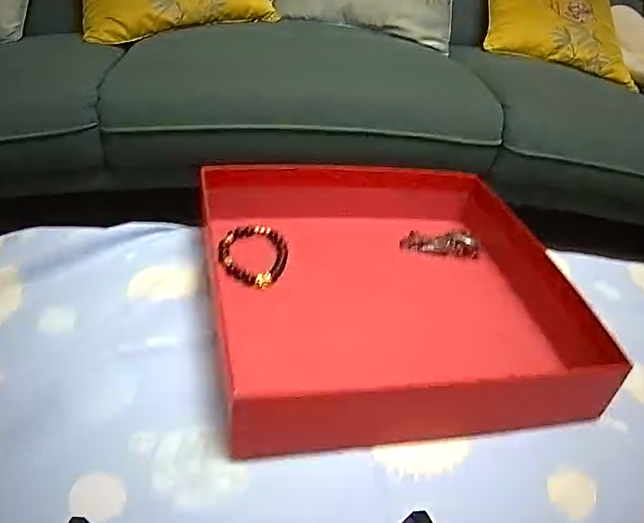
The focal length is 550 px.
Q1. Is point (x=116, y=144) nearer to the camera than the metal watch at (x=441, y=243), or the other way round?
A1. The metal watch at (x=441, y=243)

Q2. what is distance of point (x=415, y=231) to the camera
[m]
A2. 0.458 metres

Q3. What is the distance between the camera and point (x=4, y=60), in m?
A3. 0.910 metres

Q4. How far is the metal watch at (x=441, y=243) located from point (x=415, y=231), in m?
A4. 0.023 metres

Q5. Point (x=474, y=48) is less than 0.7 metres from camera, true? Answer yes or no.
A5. No

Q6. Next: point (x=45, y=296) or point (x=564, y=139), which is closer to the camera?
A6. Point (x=45, y=296)

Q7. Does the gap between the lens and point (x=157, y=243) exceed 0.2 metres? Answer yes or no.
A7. Yes

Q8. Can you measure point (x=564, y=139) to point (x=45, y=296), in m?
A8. 0.950 metres

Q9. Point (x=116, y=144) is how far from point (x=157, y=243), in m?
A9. 0.545 metres

